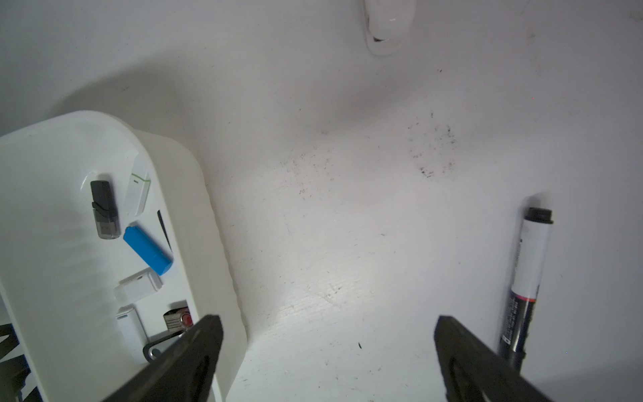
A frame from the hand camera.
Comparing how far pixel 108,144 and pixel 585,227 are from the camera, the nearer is pixel 585,227.
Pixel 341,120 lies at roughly 18.6 centimetres from the camera.
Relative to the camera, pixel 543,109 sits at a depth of 16.7 centimetres.
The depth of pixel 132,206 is 22.0 centimetres.
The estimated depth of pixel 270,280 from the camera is 21.4 centimetres.
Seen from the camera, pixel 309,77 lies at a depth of 18.4 centimetres.
